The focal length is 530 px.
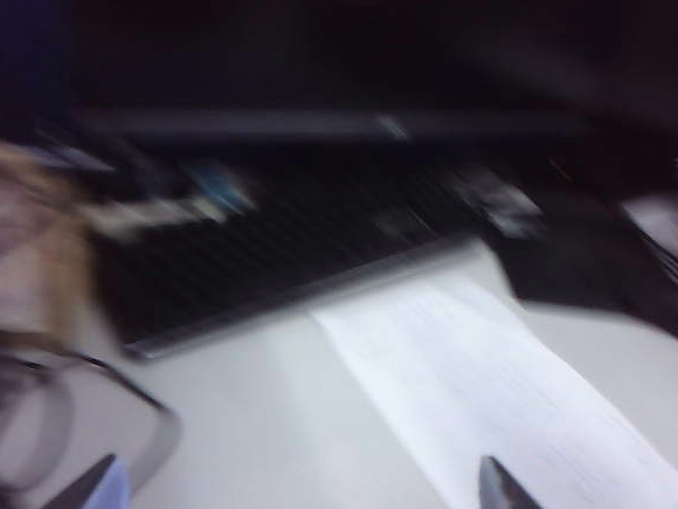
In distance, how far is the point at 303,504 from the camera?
37.0 cm

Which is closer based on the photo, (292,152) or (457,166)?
(292,152)

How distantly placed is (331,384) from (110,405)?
0.567 feet

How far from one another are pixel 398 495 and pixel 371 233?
276 millimetres

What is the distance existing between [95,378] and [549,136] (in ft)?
1.971

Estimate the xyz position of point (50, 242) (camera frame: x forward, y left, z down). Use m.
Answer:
(0.388, 0.207, -0.008)

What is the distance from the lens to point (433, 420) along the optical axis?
445 millimetres

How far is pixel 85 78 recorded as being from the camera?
0.420 metres

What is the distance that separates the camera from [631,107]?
0.692 m

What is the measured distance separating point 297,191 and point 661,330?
44.4cm

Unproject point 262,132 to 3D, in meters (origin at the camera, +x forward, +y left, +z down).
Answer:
(0.517, 0.074, -0.118)

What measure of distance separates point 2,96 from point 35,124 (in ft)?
0.105

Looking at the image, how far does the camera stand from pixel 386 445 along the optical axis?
1.373 feet

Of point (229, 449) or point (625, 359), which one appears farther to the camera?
point (625, 359)

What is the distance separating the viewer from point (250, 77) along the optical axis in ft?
1.544

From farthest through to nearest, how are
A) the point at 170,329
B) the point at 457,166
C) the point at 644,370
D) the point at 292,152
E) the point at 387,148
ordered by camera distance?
the point at 457,166 → the point at 387,148 → the point at 292,152 → the point at 644,370 → the point at 170,329

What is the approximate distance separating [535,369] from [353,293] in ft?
0.639

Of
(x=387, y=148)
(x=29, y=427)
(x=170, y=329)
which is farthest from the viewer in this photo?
(x=387, y=148)

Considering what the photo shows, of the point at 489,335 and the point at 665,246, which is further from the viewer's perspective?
the point at 665,246

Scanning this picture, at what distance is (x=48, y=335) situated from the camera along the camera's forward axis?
16.30 inches

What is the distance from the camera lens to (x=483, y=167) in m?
0.849

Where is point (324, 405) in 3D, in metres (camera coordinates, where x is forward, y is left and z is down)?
(0.438, 0.012, 0.124)

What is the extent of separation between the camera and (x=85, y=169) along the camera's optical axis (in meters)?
0.496
